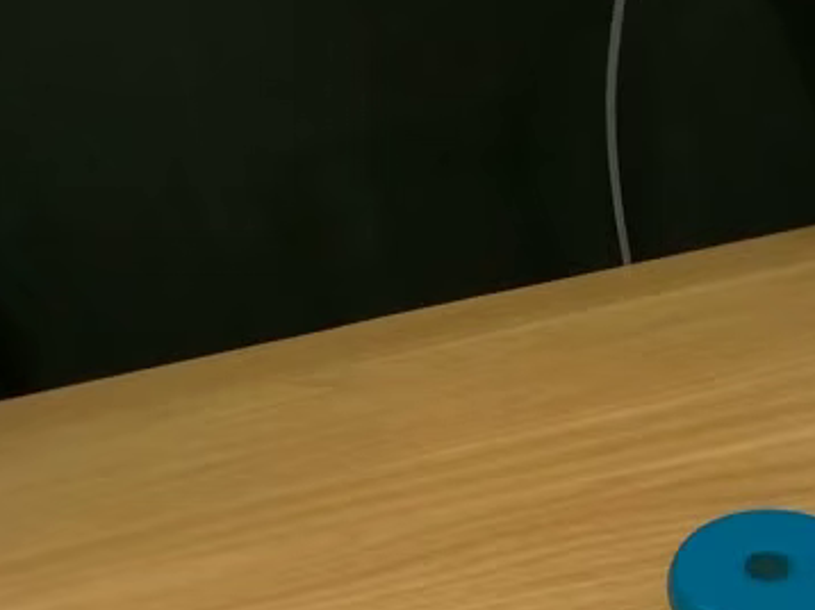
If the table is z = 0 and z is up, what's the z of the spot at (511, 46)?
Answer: ~140 millimetres
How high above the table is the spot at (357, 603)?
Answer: ~0 millimetres
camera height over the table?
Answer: ~223 millimetres
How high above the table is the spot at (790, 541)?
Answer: ~19 millimetres
